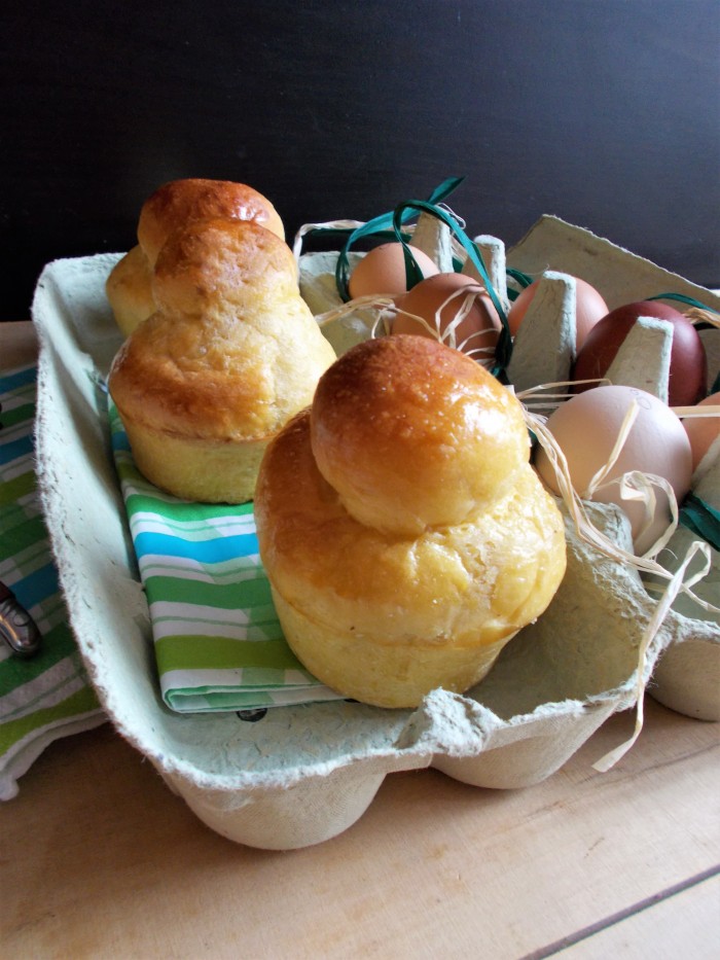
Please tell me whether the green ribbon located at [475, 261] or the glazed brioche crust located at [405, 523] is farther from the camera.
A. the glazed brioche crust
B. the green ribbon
B

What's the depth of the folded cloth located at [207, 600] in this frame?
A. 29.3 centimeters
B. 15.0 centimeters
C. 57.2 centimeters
A

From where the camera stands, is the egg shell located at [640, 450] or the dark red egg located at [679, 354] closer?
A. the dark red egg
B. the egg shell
B

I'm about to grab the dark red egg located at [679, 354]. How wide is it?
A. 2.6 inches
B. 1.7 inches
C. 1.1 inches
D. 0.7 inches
B

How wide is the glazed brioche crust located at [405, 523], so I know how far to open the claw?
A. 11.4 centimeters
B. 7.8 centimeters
B

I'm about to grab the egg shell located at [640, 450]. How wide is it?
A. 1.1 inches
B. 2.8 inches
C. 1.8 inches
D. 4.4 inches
C

